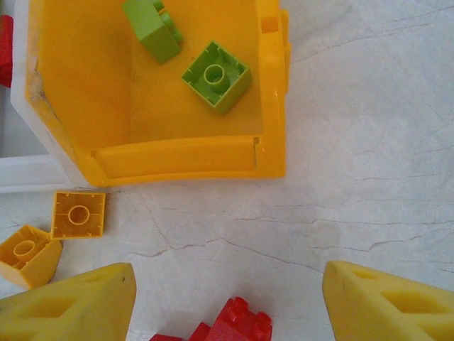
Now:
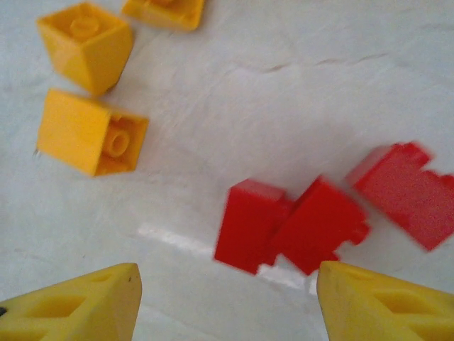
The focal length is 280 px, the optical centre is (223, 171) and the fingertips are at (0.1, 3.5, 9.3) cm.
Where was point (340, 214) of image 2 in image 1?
out of view
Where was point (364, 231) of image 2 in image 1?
out of view
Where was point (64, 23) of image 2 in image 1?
[8, 252]
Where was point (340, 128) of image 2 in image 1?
[205, 289]
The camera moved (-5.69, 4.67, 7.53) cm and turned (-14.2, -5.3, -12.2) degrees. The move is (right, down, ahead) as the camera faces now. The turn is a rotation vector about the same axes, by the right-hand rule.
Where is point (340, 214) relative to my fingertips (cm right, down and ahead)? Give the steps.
Same point in image 1: out of view, so can't triangulate
Depth ≈ 9.6 cm
Right of the camera = (x - centre x) · depth / focal length = (340 - 223) · 9.6 / 280 = 4.0 cm
Down from the camera = (y - centre y) · depth / focal length = (214 - 171) · 9.6 / 280 = 1.5 cm
Offset = (right, down, depth) - fingertips = (4.0, 1.5, 9.6) - (0.1, 3.5, 9.3) = (3.9, -2.0, 0.3) cm
If I closed now, would that point be between the fingertips? maybe
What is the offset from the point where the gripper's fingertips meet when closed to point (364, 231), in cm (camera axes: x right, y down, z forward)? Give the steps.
Same point in image 1: out of view, so can't triangulate
Depth ≈ 9.8 cm
Right of the camera = (x - centre x) · depth / focal length = (364 - 223) · 9.8 / 280 = 4.9 cm
Down from the camera = (y - centre y) · depth / focal length = (231 - 171) · 9.8 / 280 = 2.1 cm
Offset = (right, down, depth) - fingertips = (4.9, 2.1, 9.8) - (0.1, 3.5, 9.3) = (4.8, -1.4, 0.5) cm
If I closed now, would that point be between the fingertips? maybe
